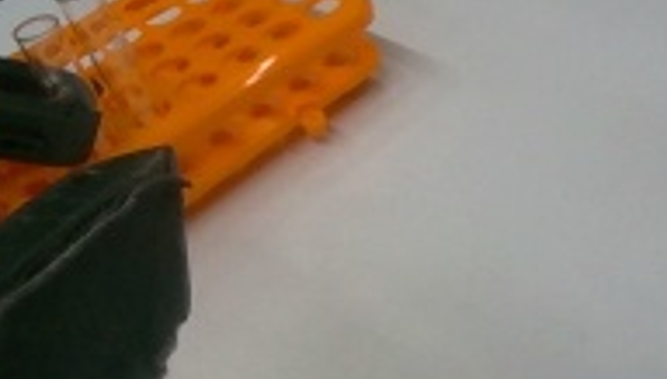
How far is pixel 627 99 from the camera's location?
31.6 centimetres

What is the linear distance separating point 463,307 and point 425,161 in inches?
3.12

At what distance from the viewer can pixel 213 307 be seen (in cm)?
29.9

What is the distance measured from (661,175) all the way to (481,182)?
0.237 ft

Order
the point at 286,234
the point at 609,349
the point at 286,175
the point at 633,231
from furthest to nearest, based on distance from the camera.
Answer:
the point at 286,175 > the point at 286,234 > the point at 633,231 > the point at 609,349

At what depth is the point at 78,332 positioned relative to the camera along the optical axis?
0.242 ft

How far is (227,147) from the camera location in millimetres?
332

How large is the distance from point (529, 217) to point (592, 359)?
2.61 inches

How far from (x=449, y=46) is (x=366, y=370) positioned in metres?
0.186

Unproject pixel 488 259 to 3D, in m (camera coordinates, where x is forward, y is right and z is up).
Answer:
(0.277, 0.058, -0.026)

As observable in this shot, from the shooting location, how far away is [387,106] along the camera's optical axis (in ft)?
1.175

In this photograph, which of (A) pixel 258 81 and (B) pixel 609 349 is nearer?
(B) pixel 609 349

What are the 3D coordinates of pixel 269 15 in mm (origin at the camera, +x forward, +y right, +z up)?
(356, -28, 81)

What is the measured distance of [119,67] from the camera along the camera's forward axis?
29.6 centimetres

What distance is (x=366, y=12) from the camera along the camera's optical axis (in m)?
0.339

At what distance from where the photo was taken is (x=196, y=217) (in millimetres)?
339

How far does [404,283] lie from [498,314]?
0.038 m

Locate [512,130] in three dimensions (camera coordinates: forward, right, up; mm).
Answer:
(323, 79, 26)

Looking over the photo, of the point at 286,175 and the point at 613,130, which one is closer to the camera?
the point at 613,130

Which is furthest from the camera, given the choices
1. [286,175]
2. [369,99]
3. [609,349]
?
[369,99]

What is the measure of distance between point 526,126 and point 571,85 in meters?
0.034

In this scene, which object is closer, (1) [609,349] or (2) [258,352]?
(1) [609,349]

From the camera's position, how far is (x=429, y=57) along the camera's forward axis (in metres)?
0.379
